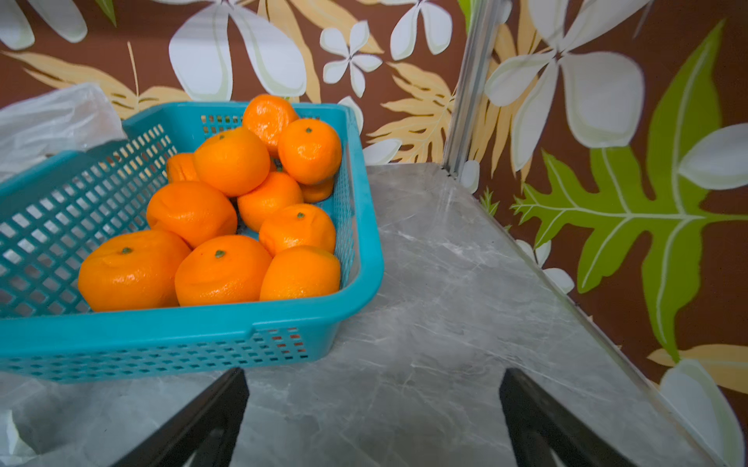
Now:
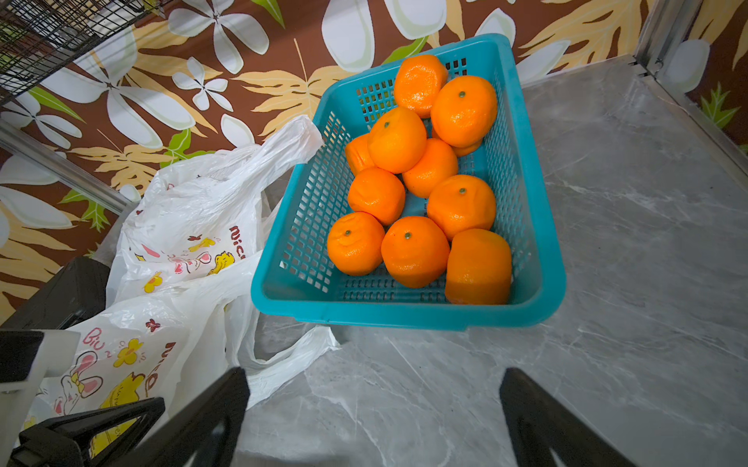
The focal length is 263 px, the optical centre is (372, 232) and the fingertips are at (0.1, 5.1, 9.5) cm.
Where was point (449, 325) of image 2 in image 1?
[224, 327]
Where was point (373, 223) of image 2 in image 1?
[176, 244]
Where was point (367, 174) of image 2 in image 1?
[185, 185]
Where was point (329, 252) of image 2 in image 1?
[81, 278]
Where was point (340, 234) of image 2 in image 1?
[111, 251]
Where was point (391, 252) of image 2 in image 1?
[190, 275]
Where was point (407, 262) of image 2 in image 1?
[210, 287]
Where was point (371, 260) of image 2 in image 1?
[158, 293]
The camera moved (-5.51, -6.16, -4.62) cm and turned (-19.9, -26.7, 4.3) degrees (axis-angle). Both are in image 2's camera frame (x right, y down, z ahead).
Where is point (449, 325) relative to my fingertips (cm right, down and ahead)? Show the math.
Match in image 1: (224, 327)
Lens distortion: small
Corrected for the turn = (224, 327) rotated by (19.9, 26.7, -4.3) degrees = (367, 230)
Disparity in y = 230 - 325 = -95 px
Pixels from centre = 230 - 232 = -2 px
Depth = (focal length × move down - pixels from centre × move ahead) / disparity = (263 × (-6.16) - (-2) × (-4.62)) / (-95) = (-1620.08 - 9.24) / (-95) = -1629.32 / (-95) = 17.2 cm
Right of the camera ≈ 5.1 cm
Down from the camera ≈ 5.7 cm
From the fingertips = (right, down, depth) - fingertips = (5.1, 5.7, 17.2) - (0.1, 5.1, 9.5) = (5.0, 0.6, 7.7) cm
Between the fingers? no
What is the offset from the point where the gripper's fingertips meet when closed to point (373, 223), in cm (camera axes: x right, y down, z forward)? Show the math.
Match in image 1: (176, 244)
Lens distortion: small
Corrected for the turn = (176, 244) rotated by (19.9, 26.7, -4.3) degrees = (321, 164)
Disparity in y = 164 - 223 = -59 px
Pixels from centre = 164 - 232 = -68 px
Depth = (focal length × move down - pixels from centre × move ahead) / disparity = (263 × (-6.16) - (-68) × (-4.62)) / (-59) = (-1620.08 - 314.16) / (-59) = -1934.24 / (-59) = 32.8 cm
Right of the camera = (x - centre x) × depth / focal length = (373 - 372) × 32.8 / 263 = 0.1 cm
Down from the camera = (y - centre y) × depth / focal length = (223 - 232) × 32.8 / 263 = -1.1 cm
From the fingertips = (right, down, depth) - fingertips = (0.1, -1.1, 32.8) - (0.1, 5.1, 9.5) = (0.0, -6.2, 23.3) cm
Between the fingers? no
